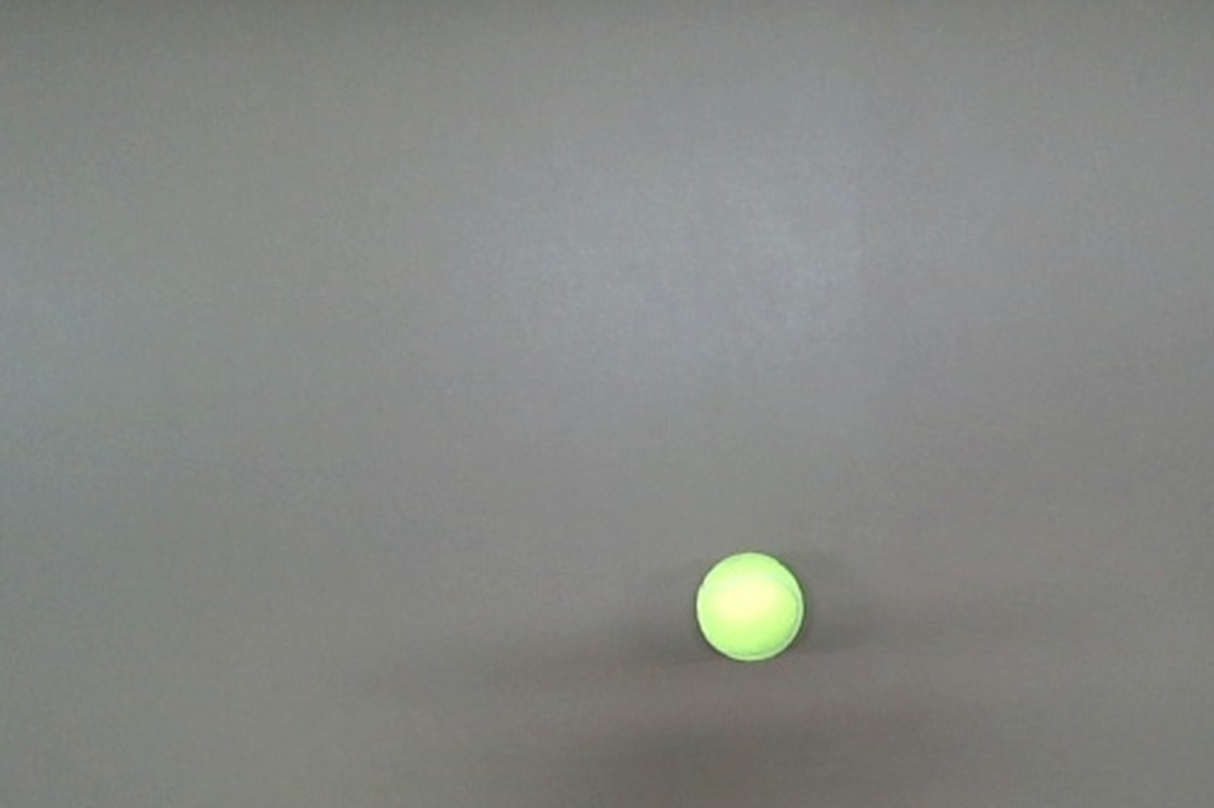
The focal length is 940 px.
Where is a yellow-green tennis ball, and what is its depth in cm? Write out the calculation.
Position in the image: (749, 595)
Opposite edges: (750, 554), (750, 661)
Size in the image = 661 − 554 = 107 px
Physical size ≈ 6.3 cm
Distance = focal length × physical size ÷ size in the image = 940 × 6.3 ÷ 107 = 55.3 cm
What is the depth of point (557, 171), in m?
0.551
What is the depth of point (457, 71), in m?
0.548
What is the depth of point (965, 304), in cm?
55.6
